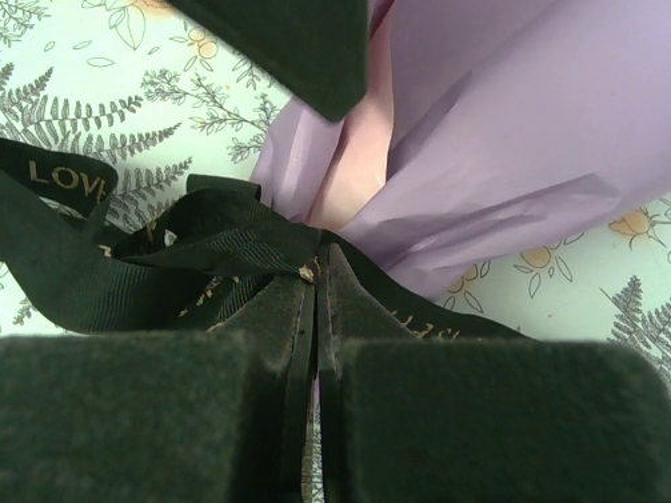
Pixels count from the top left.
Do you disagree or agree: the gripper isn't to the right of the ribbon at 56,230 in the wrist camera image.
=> disagree
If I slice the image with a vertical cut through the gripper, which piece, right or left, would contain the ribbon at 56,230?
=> left
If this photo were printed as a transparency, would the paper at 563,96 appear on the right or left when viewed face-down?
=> left
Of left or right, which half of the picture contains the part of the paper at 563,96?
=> right
